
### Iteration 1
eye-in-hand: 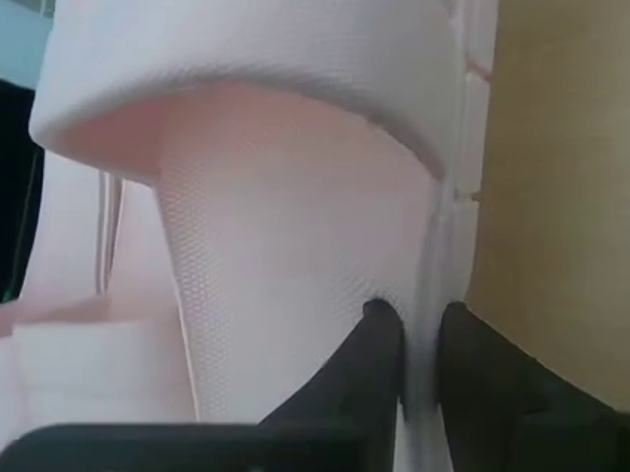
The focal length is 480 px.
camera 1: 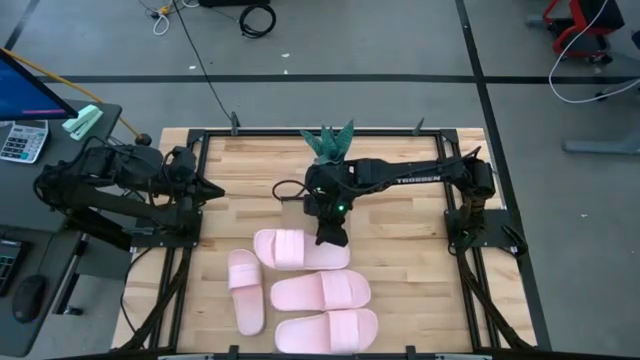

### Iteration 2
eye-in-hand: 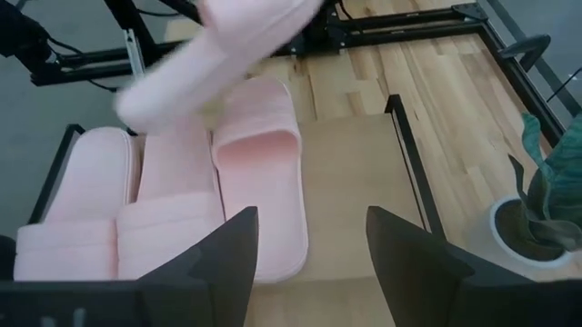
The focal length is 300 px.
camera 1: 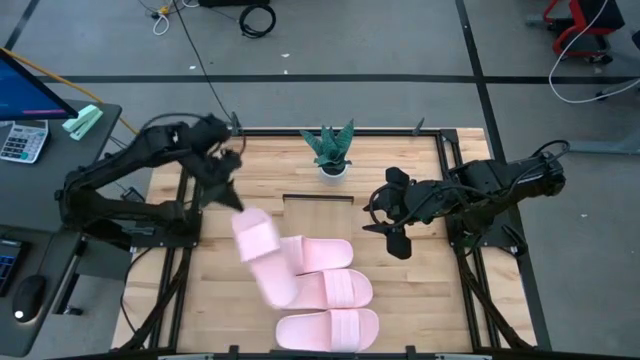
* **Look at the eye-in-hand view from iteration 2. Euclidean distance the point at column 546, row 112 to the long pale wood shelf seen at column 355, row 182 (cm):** 44
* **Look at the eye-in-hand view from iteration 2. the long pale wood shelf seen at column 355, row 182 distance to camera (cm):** 34
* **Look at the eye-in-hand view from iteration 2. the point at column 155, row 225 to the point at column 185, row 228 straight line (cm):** 3
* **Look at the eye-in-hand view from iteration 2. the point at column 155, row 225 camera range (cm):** 27
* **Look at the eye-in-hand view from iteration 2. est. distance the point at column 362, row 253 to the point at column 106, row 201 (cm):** 28
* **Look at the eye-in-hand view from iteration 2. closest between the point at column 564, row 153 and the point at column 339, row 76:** point at column 564, row 153
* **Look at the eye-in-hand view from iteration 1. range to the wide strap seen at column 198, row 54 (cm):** 10
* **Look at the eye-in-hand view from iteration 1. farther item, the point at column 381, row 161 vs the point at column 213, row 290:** point at column 213, row 290
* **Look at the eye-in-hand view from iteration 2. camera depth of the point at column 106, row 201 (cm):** 32
